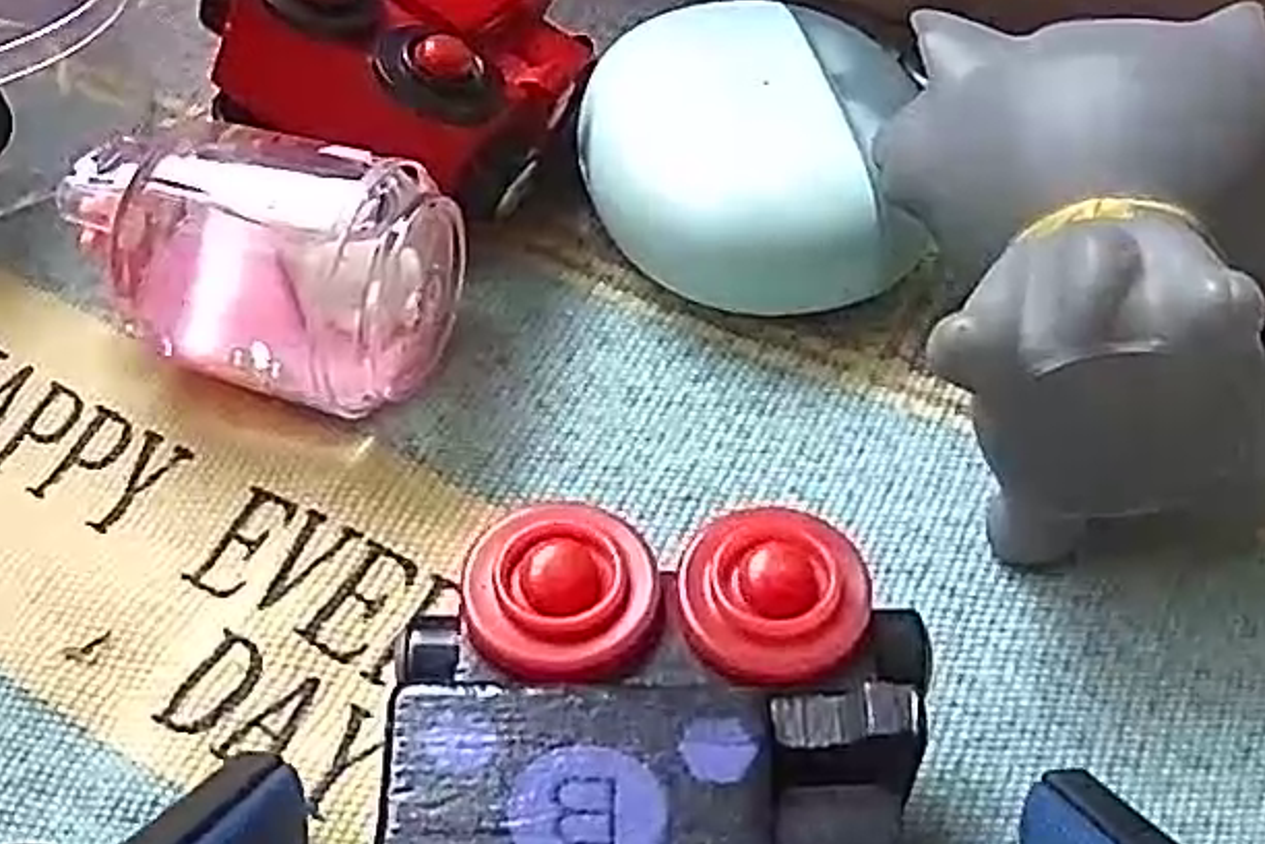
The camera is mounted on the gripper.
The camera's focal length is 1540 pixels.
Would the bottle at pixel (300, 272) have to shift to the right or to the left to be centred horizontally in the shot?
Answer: Right.
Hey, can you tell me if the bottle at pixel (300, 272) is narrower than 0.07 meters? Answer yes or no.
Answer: Yes.
